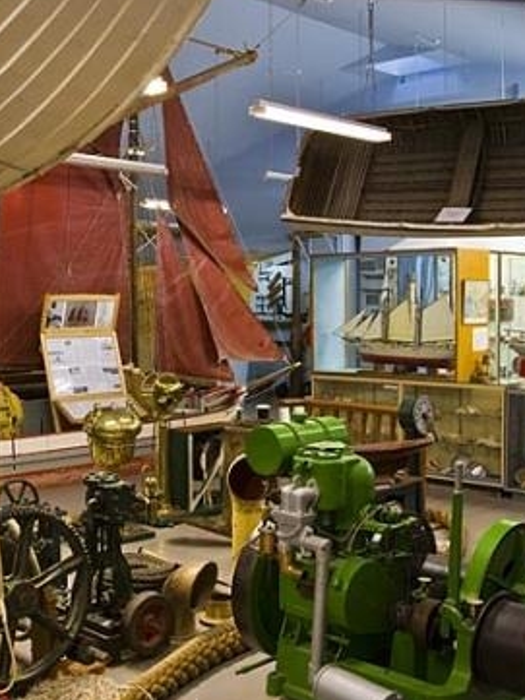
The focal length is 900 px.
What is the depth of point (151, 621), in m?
4.289
